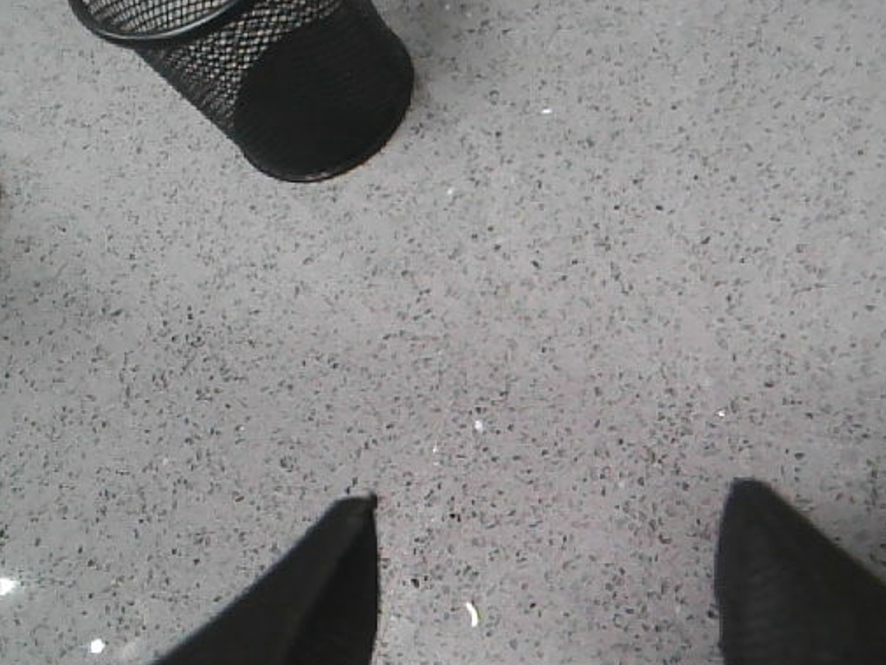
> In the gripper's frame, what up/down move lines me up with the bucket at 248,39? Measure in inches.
2.2 inches up.
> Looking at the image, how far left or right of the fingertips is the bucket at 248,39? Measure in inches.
3.8 inches to the left.
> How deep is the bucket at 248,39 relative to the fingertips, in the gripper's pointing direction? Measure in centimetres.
20.2 centimetres.
